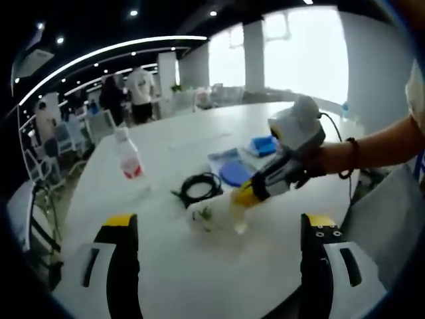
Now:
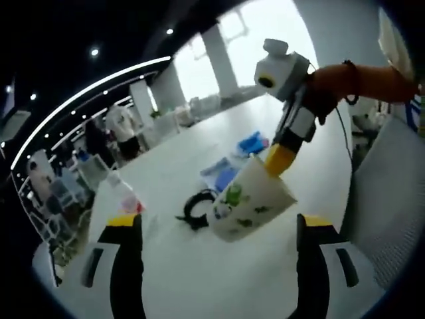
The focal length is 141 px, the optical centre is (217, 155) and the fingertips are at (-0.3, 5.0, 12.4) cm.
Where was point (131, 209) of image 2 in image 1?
[129, 170]
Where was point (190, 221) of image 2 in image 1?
[185, 200]
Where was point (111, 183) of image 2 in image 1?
[117, 139]
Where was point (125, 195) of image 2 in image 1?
[127, 154]
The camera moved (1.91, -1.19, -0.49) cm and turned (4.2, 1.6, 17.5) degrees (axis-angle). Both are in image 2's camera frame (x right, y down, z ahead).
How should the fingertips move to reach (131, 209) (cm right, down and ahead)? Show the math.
In image 1: (129, 170)
Lens distortion: too large to triangulate
Estimated depth: about 26.3 cm
Right of the camera: about -20.0 cm
Down from the camera: about 12.4 cm
From the fingertips = (right, down, depth) - fingertips = (-20.0, 12.4, 26.3) - (-0.3, 5.0, 12.4) = (-19.7, 7.4, 13.9) cm
Between the fingers? no
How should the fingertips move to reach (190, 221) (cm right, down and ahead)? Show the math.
In image 1: (185, 200)
Lens distortion: small
Without the rotation = (185, 200) rotated by (-4.2, -1.6, -17.5) degrees = (197, 220)
Shift in x = 197 - 190 = 7 px, too small to triangulate
Estimated depth: about 28.7 cm
Right of the camera: about -6.0 cm
Down from the camera: about 14.7 cm
From the fingertips = (right, down, depth) - fingertips = (-6.0, 14.7, 28.7) - (-0.3, 5.0, 12.4) = (-5.7, 9.7, 16.3) cm
Between the fingers? no
